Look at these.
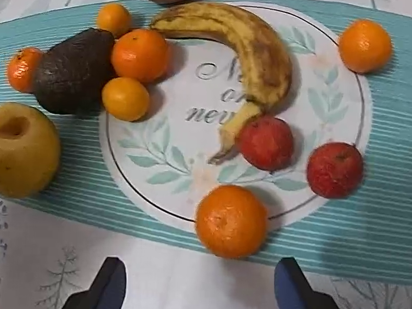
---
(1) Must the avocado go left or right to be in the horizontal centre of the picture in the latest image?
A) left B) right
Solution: B
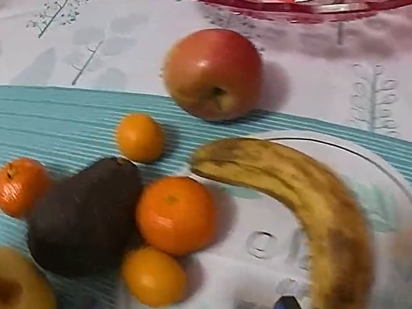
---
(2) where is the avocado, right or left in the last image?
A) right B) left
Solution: B
